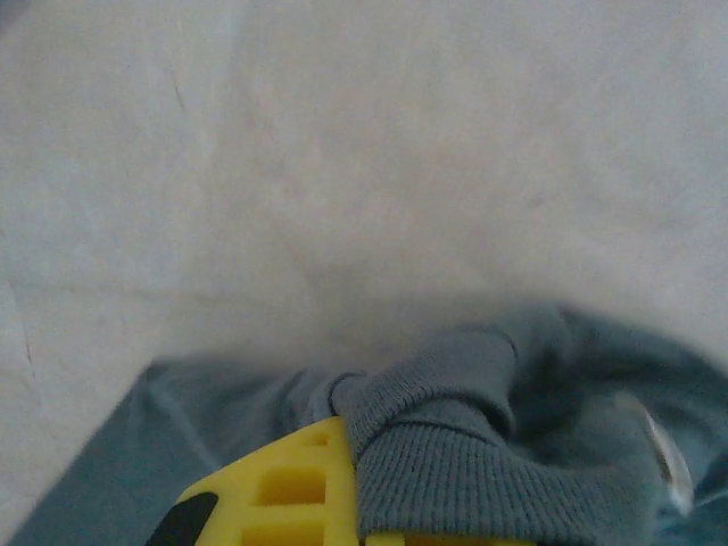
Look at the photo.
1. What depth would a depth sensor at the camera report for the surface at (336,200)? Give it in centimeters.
22.8cm
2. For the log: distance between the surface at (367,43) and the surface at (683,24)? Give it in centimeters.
17.0cm
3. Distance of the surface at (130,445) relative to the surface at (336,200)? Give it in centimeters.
15.7cm
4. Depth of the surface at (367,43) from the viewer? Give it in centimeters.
23.0cm
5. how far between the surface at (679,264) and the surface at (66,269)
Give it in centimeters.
31.8cm
